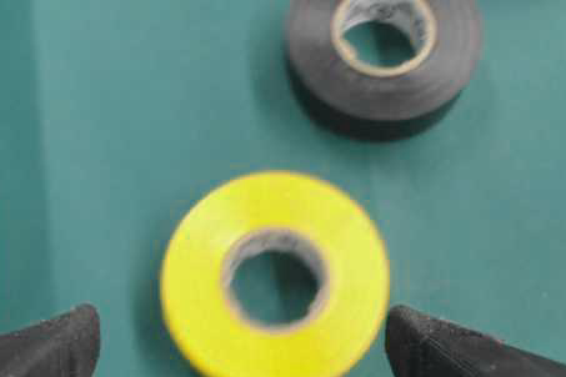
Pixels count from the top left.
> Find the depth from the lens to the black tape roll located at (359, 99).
0.277 meters.
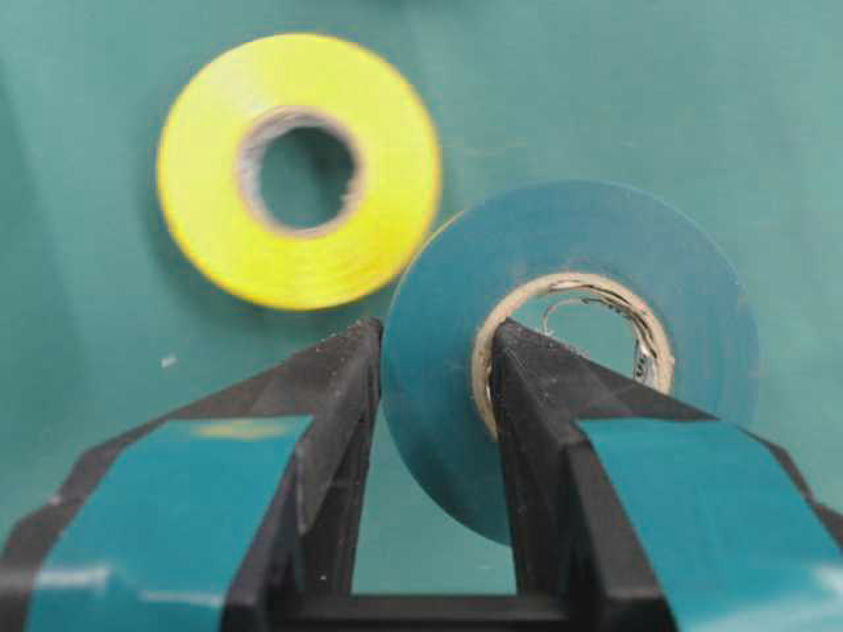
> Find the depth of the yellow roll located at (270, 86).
0.224 meters.
